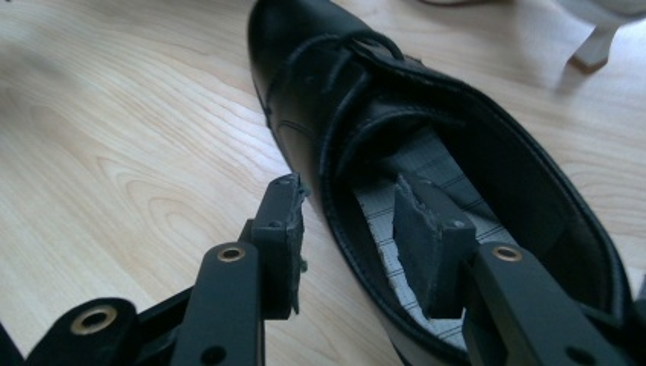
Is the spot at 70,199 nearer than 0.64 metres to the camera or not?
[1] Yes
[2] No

1

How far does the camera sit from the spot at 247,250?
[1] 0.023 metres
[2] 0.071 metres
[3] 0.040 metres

2

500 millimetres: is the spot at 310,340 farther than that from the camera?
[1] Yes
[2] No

2

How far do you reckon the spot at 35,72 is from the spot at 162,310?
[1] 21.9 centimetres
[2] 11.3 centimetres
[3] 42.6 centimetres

3

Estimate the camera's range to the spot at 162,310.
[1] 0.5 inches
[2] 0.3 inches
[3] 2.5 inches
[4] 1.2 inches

3

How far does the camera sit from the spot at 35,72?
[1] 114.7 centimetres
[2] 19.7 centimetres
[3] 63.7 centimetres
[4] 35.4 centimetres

4

